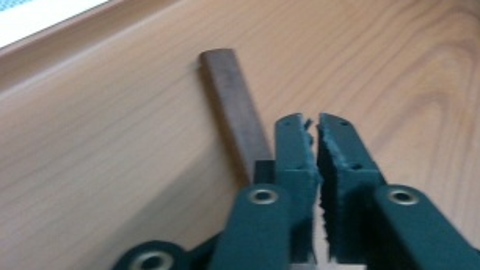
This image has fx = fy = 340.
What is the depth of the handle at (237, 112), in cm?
13.6
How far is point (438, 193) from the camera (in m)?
0.160
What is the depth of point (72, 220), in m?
0.104
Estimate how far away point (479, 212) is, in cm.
16.3
